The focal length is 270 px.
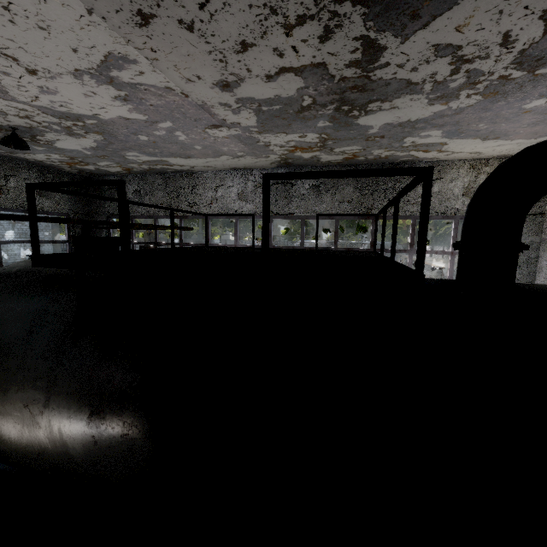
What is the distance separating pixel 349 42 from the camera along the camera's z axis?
374 cm

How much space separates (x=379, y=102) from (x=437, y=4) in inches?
90.7

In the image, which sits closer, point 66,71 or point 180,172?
point 66,71

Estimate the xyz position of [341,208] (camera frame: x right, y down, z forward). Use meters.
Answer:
(2.52, -2.42, 10.12)

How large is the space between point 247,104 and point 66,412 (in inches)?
232

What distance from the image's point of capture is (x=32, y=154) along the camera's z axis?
31.1 ft

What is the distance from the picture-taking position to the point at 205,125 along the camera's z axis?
262 inches

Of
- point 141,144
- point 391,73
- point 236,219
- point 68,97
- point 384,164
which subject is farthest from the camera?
point 236,219

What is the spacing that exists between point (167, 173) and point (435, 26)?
10.8m

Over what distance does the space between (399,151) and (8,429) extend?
10.3 m

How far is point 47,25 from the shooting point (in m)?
3.55

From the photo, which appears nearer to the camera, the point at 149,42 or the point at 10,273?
the point at 149,42

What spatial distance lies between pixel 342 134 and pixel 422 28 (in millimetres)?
3629

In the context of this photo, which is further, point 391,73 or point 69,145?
point 69,145

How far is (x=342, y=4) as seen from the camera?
3145 millimetres

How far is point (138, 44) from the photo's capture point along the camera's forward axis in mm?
3869

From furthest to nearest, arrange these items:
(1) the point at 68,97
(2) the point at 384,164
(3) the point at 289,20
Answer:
(2) the point at 384,164 > (1) the point at 68,97 > (3) the point at 289,20

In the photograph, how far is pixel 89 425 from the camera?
3010 millimetres

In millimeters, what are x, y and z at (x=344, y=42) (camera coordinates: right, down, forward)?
(977, -3167, 3746)

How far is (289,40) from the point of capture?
374 centimetres

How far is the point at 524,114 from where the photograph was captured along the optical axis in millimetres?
5762

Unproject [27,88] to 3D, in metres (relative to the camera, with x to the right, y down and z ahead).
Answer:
(-4.61, -3.47, 5.13)

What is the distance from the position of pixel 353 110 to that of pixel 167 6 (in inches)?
152
